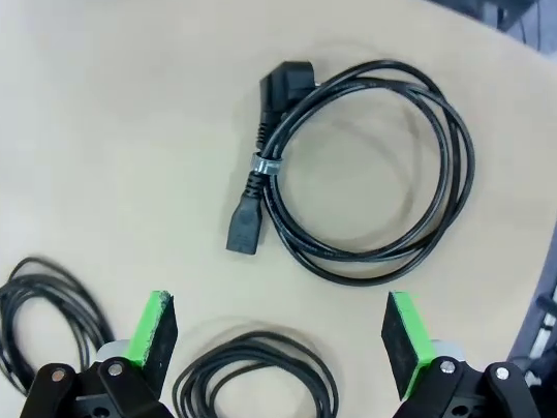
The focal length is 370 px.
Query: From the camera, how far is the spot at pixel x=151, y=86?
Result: 0.277 meters
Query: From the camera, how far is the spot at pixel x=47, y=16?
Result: 0.273 meters
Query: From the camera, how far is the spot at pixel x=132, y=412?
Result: 0.077 meters
